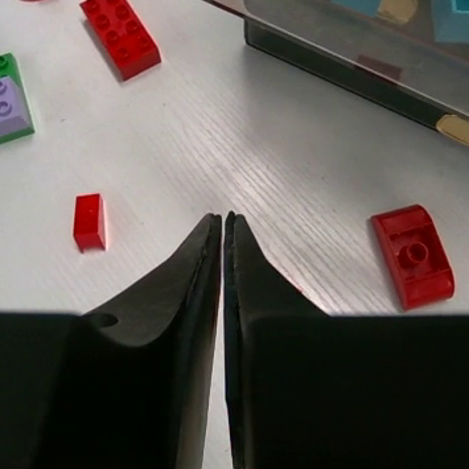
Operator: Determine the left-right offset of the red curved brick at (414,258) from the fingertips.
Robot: 4.4 inches right.
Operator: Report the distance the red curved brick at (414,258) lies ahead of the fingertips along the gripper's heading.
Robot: 3.2 inches.
